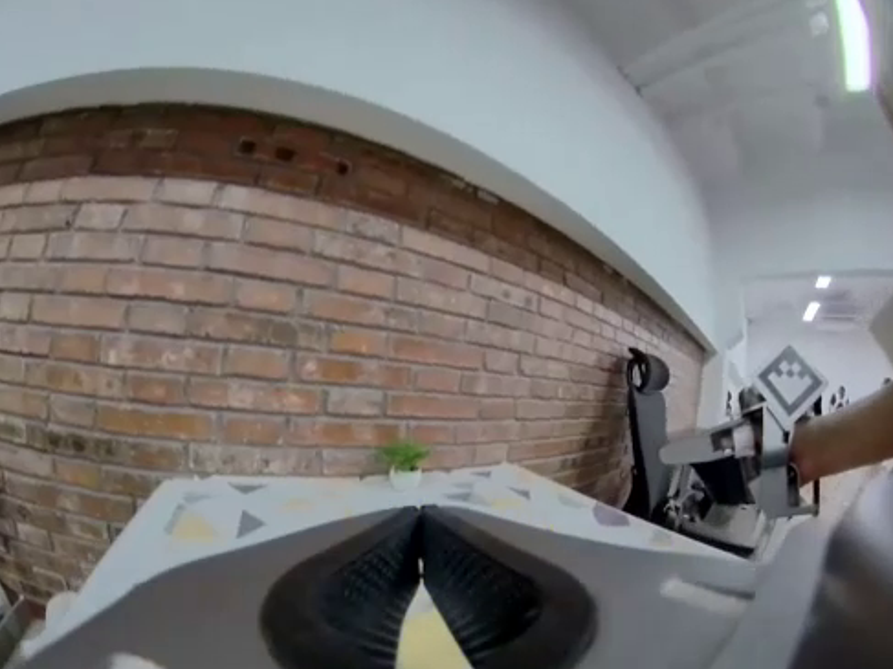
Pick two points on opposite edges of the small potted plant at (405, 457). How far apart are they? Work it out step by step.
Physical size ≈ 9.5 cm
Opposite edges: (399, 440), (417, 486)
Apparent size = sqrt((417 - 399)^2 + (486 - 440)^2) = 49 px
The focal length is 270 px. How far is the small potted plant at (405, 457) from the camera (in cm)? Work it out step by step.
Depth = focal length * physical size / apparent size = 270 * 9.5 / 49 = 52.3 cm
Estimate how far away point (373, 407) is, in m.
0.545
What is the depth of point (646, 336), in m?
1.069
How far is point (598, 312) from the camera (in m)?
0.864
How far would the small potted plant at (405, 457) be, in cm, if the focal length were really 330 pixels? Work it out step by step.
Depth = focal length * physical size / apparent size = 330 * 9.5 / 49 = 64.0 cm
